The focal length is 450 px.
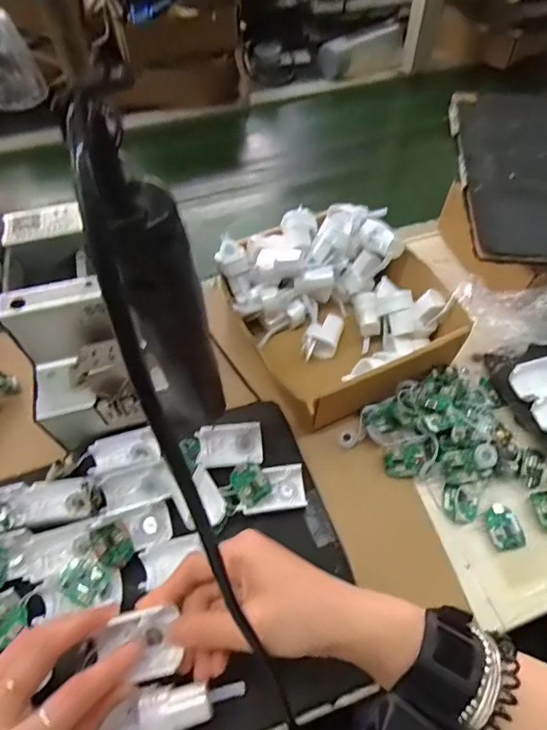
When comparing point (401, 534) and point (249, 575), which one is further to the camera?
point (401, 534)

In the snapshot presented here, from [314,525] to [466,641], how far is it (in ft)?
0.484

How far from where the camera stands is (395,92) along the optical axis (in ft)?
2.908

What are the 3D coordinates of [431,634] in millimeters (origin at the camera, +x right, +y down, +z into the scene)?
(90, 152, 254)

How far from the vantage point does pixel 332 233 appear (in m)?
0.477

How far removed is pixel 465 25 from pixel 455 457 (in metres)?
0.859

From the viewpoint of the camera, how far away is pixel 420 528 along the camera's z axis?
0.384 metres

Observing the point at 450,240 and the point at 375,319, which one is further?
the point at 450,240

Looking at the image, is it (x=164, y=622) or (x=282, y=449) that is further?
(x=282, y=449)

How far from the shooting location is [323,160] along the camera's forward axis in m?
0.915

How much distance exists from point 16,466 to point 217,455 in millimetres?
224

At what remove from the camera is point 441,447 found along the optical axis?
1.314 ft

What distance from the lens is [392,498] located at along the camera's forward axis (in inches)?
15.64

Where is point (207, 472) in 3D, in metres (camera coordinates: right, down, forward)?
(-0.058, 0.094, 0.391)

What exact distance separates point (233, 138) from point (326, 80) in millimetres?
216

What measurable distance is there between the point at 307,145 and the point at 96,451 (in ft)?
2.468

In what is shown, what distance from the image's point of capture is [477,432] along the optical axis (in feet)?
1.320

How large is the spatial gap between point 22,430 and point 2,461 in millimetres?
34

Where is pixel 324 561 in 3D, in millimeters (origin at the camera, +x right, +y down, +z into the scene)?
(42, 161, 368)

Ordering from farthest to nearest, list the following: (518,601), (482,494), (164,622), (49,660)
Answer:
(482,494) > (518,601) > (164,622) > (49,660)

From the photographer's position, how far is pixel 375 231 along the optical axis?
18.70 inches

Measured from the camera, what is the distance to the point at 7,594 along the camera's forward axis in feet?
1.101

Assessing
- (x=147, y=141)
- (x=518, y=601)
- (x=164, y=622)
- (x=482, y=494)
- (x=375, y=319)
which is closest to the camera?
(x=164, y=622)
